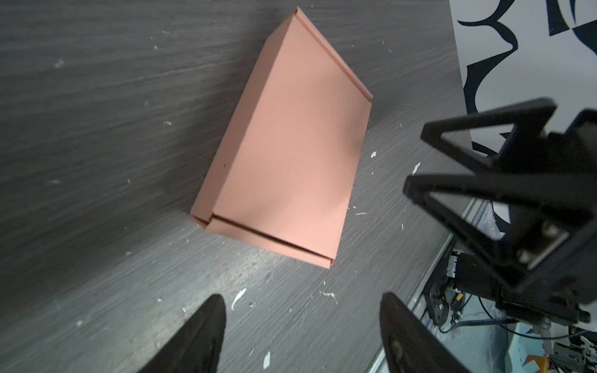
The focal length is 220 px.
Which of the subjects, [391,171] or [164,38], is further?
[391,171]

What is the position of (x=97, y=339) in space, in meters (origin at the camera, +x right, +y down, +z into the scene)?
(-0.110, 0.078, 0.126)

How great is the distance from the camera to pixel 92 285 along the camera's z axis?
0.125 m

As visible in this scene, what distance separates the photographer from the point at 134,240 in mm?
135

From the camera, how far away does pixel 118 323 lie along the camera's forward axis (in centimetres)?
13.1

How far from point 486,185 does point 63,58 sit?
22.9 cm

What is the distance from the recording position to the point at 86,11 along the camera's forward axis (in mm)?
121

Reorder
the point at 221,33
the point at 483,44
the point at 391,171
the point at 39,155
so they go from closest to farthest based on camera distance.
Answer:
the point at 39,155 < the point at 221,33 < the point at 391,171 < the point at 483,44

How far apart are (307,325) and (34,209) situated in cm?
20.6

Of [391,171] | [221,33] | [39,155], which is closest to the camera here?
[39,155]

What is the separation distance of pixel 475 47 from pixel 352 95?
1.673ft

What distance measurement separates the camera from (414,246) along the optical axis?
1.129ft

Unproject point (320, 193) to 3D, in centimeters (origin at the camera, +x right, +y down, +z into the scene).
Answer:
(1.7, 0.5, 16.8)

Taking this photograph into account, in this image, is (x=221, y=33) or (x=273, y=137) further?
(x=221, y=33)

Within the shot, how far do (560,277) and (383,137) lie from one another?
210mm

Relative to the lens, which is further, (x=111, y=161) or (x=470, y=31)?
(x=470, y=31)

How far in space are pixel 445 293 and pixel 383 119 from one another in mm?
290

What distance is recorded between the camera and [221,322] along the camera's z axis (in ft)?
0.312

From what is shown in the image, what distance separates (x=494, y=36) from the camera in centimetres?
46.2

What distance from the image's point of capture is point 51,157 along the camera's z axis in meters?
0.114

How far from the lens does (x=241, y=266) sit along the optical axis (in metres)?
0.176

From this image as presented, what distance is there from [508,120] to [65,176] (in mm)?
278

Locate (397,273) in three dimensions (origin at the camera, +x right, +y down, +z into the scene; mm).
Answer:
(137, 112, 312)
